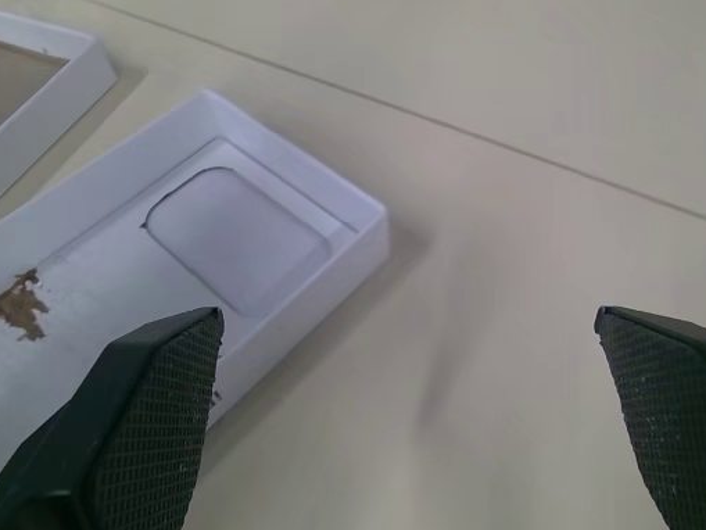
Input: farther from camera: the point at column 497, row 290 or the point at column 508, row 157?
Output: Probably the point at column 508, row 157.
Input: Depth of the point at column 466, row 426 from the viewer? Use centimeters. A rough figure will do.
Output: The camera is 16cm from the point at column 466, row 426.
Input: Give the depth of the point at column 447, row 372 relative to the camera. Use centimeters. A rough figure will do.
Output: Somewhere near 17cm.
